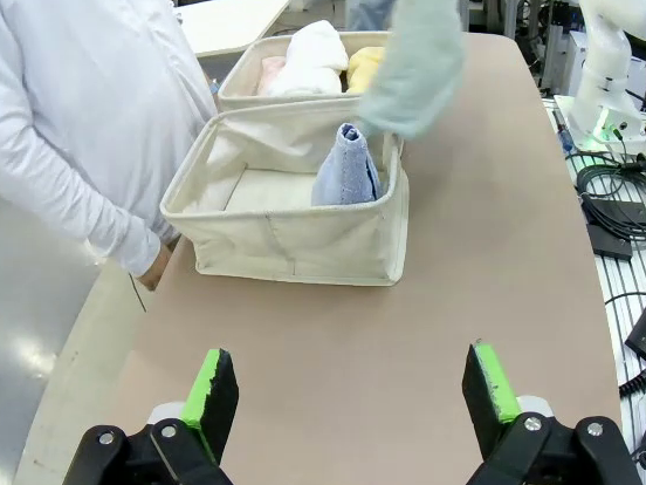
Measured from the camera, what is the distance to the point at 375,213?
42.7cm

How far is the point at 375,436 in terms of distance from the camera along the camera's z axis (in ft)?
1.32

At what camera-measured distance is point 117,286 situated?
1743mm

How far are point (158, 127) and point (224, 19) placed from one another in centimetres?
90.1

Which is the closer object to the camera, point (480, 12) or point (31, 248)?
point (31, 248)

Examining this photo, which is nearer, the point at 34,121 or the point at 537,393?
the point at 537,393

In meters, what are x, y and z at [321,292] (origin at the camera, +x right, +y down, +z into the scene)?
(-0.002, 0.062, 0.524)

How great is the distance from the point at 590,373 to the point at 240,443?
39.7 centimetres

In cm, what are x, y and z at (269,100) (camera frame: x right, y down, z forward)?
(-7.8, -20.7, 59.2)

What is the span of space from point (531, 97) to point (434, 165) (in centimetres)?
31.1

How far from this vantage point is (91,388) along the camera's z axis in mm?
1430

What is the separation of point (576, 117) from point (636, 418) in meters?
0.71

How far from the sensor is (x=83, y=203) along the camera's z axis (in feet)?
1.83

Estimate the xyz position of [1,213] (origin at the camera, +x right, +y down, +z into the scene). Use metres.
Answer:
(-2.183, -0.192, 2.293)

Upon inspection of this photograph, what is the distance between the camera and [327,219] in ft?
1.43

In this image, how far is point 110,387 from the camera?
1.42 meters

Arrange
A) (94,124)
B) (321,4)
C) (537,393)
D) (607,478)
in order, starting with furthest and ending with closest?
(321,4) → (94,124) → (537,393) → (607,478)

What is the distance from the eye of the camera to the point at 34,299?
1.77 meters

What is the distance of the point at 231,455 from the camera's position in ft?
1.33

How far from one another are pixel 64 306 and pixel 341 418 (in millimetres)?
1786

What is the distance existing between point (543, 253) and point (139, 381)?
1.784 feet

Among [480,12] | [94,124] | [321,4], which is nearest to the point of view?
[94,124]

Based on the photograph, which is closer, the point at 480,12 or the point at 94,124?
the point at 94,124
